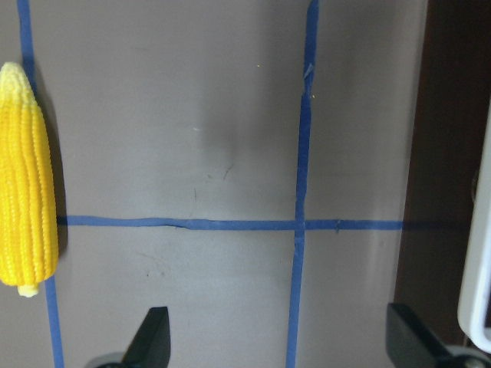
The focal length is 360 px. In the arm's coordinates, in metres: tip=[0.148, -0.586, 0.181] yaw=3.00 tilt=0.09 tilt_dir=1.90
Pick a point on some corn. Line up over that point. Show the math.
Corn: pixel (28, 208)
Spot straight below the gripper: (253, 208)
Offset right in the image ≈ -0.188 m
Offset up in the image ≈ 0.017 m
Image right, in the arm's axes = (cos(yaw), sin(yaw)) = (cos(3.00), sin(3.00)) = (-0.990, 0.141)
Image up, in the arm's axes = (-sin(yaw), cos(yaw)) = (-0.141, -0.990)
Move = offset right × image right + offset up × image up = -0.188 × (-0.990, 0.141) + 0.017 × (-0.141, -0.990) = (0.184, -0.043) m
Target = tip + move = (0.148, -0.586) + (0.184, -0.043) = (0.332, -0.629) m
Length of the move = √(0.184² + (-0.043)²) = 0.189 m
Lined up to begin with (within 0.02 m)? 0.189 ≥ 0.02, so no
